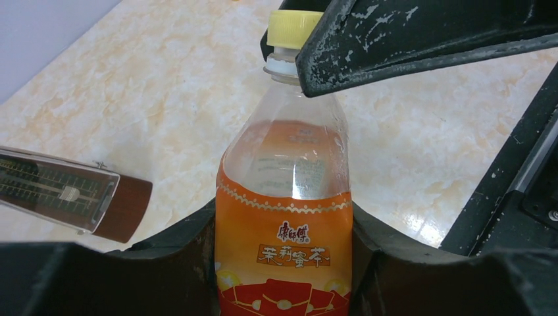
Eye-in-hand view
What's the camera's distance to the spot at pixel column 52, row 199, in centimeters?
29.6
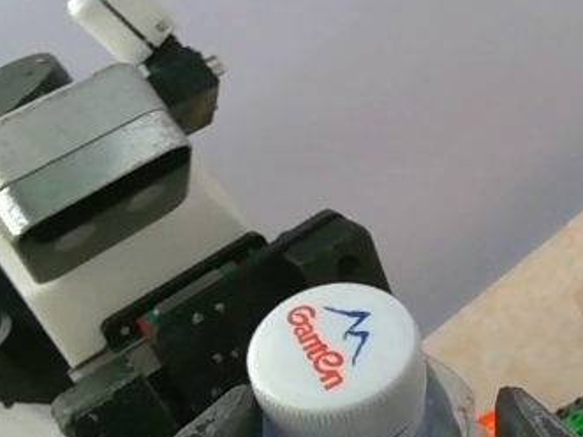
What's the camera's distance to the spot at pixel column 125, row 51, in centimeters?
18.3
